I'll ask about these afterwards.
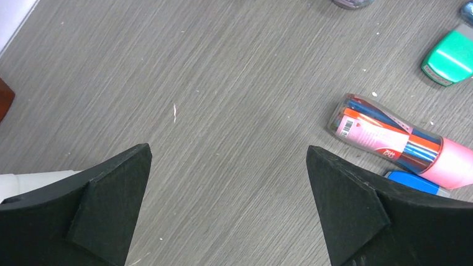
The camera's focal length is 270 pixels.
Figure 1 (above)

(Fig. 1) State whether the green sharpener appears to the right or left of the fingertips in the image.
right

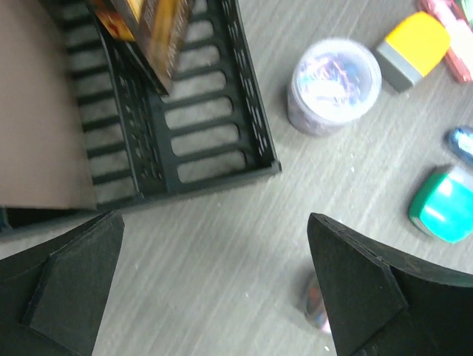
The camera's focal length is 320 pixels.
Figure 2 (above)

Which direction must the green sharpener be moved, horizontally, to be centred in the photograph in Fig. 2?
left

